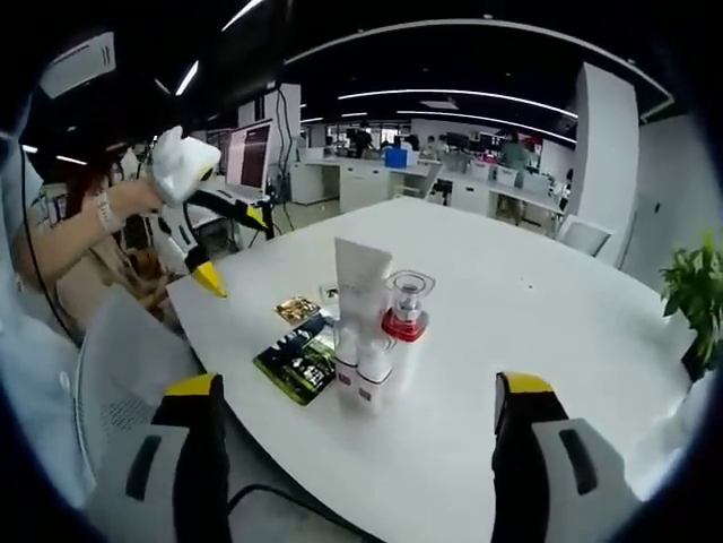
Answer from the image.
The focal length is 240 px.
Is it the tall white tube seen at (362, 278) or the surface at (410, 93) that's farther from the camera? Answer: The surface at (410, 93)
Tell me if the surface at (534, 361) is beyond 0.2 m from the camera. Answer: Yes
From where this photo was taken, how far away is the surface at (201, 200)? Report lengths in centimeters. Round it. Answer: 26 cm
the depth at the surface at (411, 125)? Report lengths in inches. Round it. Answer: 184 in
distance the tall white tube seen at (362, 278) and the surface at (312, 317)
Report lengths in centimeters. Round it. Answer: 22 cm
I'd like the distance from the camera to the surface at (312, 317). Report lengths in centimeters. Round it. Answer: 40 cm
